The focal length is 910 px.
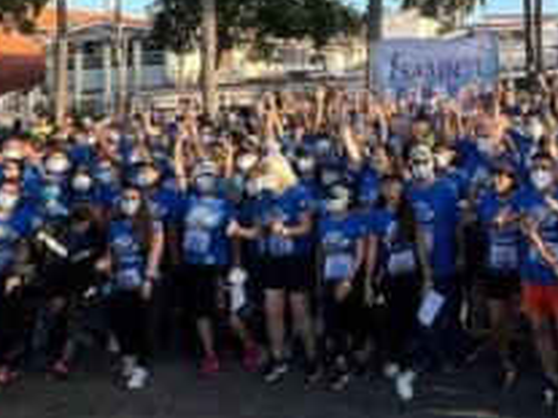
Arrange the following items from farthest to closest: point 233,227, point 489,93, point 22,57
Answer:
point 22,57, point 489,93, point 233,227

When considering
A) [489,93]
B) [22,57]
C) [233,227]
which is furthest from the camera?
[22,57]

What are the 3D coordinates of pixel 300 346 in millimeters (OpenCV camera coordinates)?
(253, 1342, 9079)

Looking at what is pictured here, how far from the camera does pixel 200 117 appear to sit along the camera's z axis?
15249 millimetres

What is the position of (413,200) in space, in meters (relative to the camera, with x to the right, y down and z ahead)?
(1.19, -0.07, 7.88)

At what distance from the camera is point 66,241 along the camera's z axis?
29.6 ft

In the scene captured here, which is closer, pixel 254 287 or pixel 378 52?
pixel 254 287

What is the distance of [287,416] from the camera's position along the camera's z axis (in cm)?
729

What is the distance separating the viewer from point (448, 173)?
8.49 m

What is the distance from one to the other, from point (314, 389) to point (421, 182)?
2010mm

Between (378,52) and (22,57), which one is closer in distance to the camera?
(378,52)

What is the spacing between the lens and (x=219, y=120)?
50.7 feet

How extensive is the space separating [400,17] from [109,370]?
4527 centimetres

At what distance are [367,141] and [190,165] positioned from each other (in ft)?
7.18

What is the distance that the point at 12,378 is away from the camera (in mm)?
8916

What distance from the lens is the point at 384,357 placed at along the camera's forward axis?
27.3 ft

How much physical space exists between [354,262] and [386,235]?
1.18 ft

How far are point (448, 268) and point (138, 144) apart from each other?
5.17 meters

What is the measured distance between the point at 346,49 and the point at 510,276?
37.7m

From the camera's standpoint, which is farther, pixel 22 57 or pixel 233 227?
pixel 22 57

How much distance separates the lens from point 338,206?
793cm

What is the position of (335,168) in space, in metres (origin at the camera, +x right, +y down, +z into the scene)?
(0.62, -0.42, 9.48)

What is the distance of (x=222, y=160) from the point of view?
9483mm
